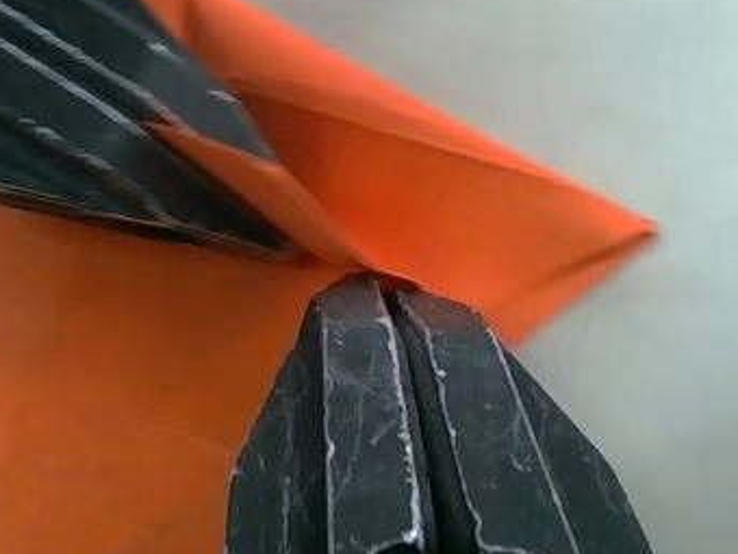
Input: Which is farther out, the spot at pixel (376, 353) or the spot at pixel (16, 511)? Use a full sentence.
Output: As for the spot at pixel (376, 353) and the spot at pixel (16, 511), the farther away is the spot at pixel (16, 511).
Input: Where along the depth axis is the spot at pixel (693, 320), counting from the camera? Use a full sentence.
Output: The spot at pixel (693, 320) is at a depth of 10.8 centimetres.
Input: How far off is the spot at pixel (654, 316) from whoever took this picture? Use a full sentence.
Output: The distance from the camera to the spot at pixel (654, 316) is 10.8 centimetres.
